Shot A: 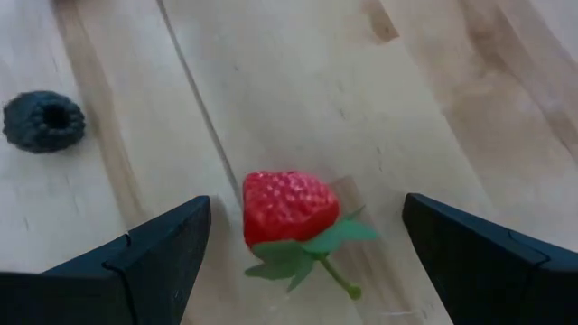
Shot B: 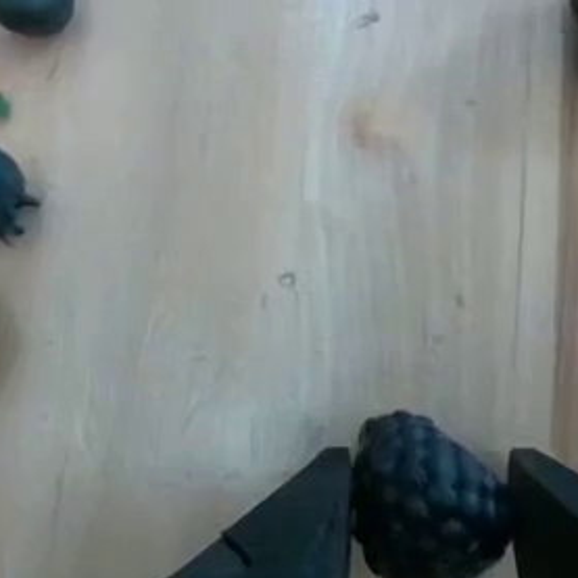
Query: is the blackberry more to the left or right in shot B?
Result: right
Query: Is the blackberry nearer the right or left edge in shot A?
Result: left
